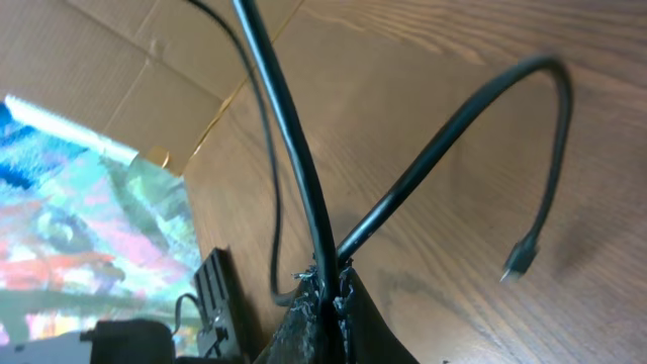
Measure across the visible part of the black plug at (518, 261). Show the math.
Real size ≈ 3.4 cm
Edge pixels: (510, 276), (534, 235)
Apparent size = sqrt((534 - 510)^2 + (276 - 235)^2) = 48 px
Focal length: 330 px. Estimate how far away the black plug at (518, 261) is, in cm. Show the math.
Depth = focal length * real size / apparent size = 330 * 3.4 / 48 = 23.4 cm
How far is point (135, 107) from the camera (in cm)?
68.9
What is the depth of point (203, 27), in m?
0.665
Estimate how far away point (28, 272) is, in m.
0.777
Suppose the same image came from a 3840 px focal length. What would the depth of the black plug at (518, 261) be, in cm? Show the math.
Depth = focal length * real size / apparent size = 3840 * 3.4 / 48 = 272.0 cm
